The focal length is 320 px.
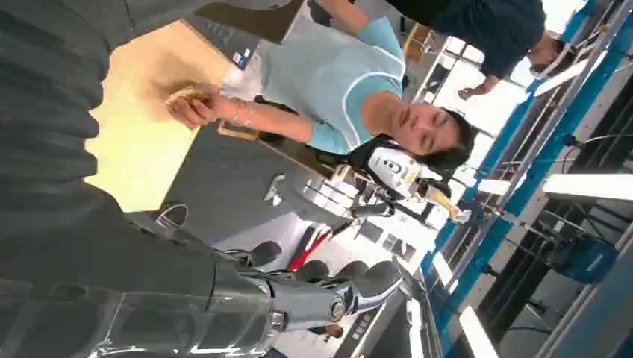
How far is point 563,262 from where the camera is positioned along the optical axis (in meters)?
1.811

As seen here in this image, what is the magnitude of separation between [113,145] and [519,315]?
140.23 inches

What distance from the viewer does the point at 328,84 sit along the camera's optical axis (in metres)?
0.931

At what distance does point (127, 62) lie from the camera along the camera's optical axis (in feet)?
1.492

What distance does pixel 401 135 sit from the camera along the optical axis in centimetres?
91.2

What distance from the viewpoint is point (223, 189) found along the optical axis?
2711mm

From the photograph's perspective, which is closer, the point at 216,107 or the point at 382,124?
the point at 216,107

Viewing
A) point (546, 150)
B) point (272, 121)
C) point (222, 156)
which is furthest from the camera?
point (546, 150)

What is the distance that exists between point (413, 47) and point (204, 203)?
2060mm

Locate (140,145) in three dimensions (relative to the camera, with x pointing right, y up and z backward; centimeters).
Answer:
(-30.8, 6.4, -56.1)

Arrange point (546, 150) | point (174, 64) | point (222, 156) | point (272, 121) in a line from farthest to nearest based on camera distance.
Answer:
point (546, 150) > point (222, 156) > point (272, 121) > point (174, 64)

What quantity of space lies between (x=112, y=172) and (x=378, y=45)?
73.3 centimetres

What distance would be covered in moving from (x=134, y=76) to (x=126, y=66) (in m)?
0.023

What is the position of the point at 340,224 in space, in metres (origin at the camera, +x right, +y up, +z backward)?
(0.252, -0.478, -3.548)

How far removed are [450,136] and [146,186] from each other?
752mm

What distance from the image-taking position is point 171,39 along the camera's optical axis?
0.503 m

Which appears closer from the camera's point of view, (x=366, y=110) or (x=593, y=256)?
(x=366, y=110)

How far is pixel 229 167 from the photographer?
262.3 centimetres

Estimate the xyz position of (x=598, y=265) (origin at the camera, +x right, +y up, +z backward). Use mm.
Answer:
(1519, -453, -1725)

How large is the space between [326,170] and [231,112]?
81.02 inches

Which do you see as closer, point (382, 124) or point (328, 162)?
point (382, 124)

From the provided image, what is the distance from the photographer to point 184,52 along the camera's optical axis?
541mm

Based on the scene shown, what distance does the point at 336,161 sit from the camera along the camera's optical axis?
2.396m
